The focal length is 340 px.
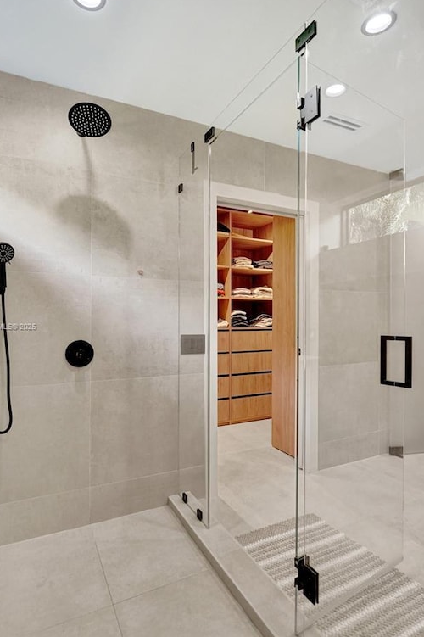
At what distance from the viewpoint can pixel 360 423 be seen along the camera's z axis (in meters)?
1.65

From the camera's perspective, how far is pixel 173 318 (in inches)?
85.0

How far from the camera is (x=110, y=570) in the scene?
5.17 feet

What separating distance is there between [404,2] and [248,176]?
1090 mm

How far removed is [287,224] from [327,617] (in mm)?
2589

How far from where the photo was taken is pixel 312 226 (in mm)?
1580

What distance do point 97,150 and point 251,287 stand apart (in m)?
2.90

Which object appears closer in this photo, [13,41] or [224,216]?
[13,41]

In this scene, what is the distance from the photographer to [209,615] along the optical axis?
134cm

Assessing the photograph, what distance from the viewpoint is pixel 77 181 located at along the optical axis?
1902 mm

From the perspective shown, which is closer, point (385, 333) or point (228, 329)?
point (385, 333)

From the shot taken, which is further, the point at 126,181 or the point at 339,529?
the point at 126,181

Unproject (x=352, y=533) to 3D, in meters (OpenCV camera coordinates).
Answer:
(0.61, 0.94, 1.51)

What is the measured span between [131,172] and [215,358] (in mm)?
1208

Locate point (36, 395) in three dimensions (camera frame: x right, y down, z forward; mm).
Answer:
(-939, 416, 1793)

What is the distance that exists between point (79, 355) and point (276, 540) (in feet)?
4.75

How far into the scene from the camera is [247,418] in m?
3.92

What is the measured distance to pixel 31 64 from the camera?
1.72 m

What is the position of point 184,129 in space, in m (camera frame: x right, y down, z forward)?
(-0.18, -1.20, 2.22)

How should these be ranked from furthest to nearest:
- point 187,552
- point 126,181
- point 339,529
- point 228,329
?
point 228,329
point 126,181
point 187,552
point 339,529

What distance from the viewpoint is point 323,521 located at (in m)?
1.41

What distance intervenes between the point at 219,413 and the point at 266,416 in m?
0.63

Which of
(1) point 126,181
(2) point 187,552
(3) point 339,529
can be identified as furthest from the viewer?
(1) point 126,181
